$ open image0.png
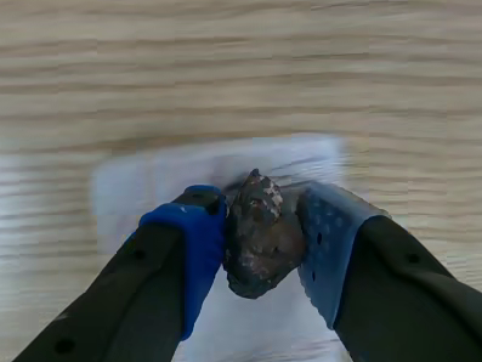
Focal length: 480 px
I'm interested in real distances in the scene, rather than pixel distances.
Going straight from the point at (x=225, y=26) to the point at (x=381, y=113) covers 4.6 cm.
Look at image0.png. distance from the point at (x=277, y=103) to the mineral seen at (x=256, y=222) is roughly 3.6 cm
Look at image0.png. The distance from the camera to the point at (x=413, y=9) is 11.6 cm.
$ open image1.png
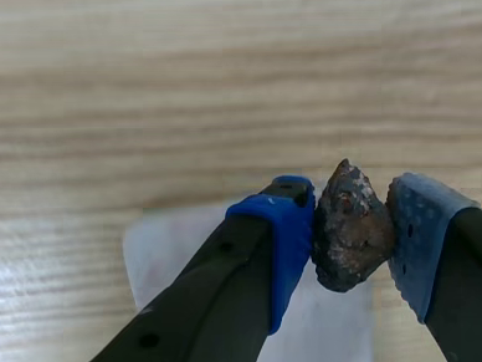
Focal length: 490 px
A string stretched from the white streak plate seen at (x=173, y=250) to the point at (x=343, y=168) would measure 5.3 cm.
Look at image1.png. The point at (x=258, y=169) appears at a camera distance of 13.6 cm.
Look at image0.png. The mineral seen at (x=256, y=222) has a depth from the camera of 13.9 cm.
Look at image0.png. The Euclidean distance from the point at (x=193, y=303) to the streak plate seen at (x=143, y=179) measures 3.6 cm.
